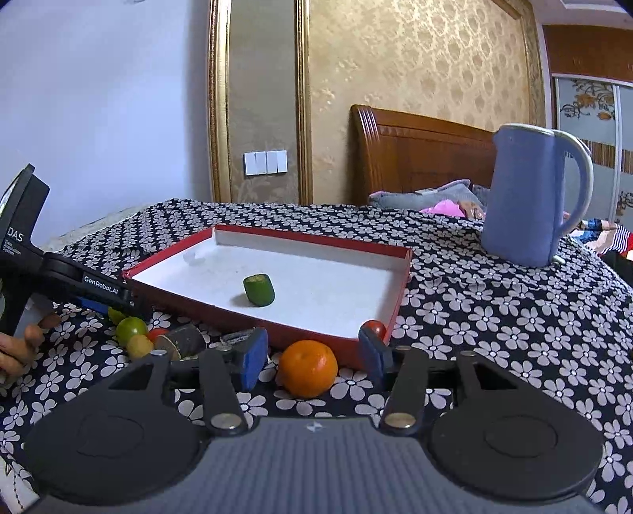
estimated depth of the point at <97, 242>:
0.533 m
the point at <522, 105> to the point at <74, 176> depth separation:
0.976 m
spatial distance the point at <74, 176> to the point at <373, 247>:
1.109 m
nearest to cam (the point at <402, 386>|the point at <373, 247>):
the point at <402, 386>
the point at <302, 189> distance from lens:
1.214 m
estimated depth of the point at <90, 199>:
0.867 m
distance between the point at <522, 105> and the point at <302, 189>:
2.163 m
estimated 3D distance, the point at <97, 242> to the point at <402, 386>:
0.693 m
